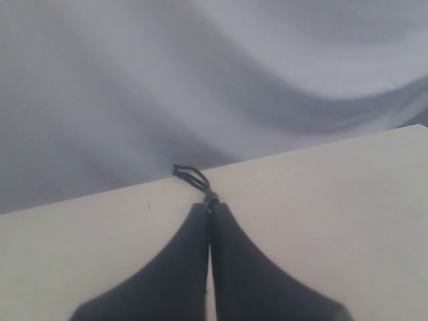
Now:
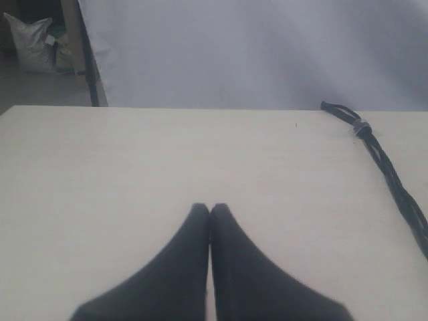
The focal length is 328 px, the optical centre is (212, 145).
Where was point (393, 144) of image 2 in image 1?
[238, 207]
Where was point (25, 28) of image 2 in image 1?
out of view
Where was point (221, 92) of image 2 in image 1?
[70, 159]
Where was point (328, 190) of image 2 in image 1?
hidden
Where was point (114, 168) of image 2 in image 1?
out of view
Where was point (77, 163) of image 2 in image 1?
out of view
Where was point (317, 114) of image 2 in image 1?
[170, 181]
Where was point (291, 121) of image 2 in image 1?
[145, 199]
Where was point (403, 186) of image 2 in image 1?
hidden
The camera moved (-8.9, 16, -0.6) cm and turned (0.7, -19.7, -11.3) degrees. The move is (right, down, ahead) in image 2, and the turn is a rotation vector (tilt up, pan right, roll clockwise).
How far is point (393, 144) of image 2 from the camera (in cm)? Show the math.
Same point in image 1: (238, 207)
Lens distortion: small
With the camera's turn undone = (238, 207) rotated by (-0.7, 19.7, 11.3) degrees = (344, 233)
Disparity in y = 233 - 144 = 89 px
Pixels from centre = 233 - 145 = 88 px
Depth = (focal length * move down - pixels from centre * move ahead) / disparity = (328 * 16 - 88 * (-0.6)) / 89 = (5248 - (-52.8)) / 89 = 5300.8 / 89 = 59.6 cm
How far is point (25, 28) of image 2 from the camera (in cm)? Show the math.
Same point in image 1: out of view, so can't triangulate
Estimated depth ~ 289.1 cm
